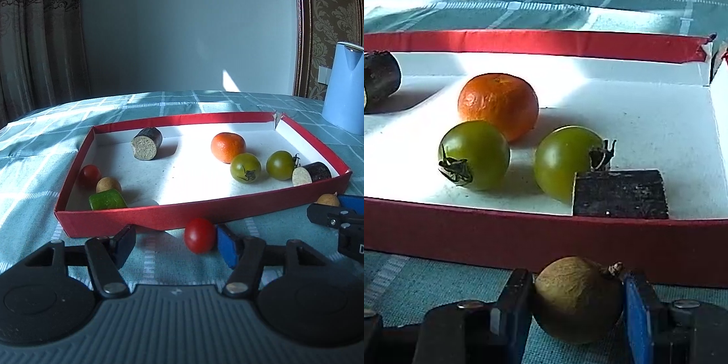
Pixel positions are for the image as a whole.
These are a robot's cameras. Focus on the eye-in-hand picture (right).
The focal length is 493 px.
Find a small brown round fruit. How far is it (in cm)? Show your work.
Pixel: (575, 296)
Endpoints: (564, 341), (590, 261)
Span in pixels = sqrt((590 - 564)**2 + (341 - 261)**2) = 84 px
Physical span ~ 2.4 cm
Depth = focal length * physical span / span in pixels = 493 * 2.4 / 84 = 14.1 cm
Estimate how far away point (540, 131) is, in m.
0.278
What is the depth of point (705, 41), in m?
0.317
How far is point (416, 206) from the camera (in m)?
0.172
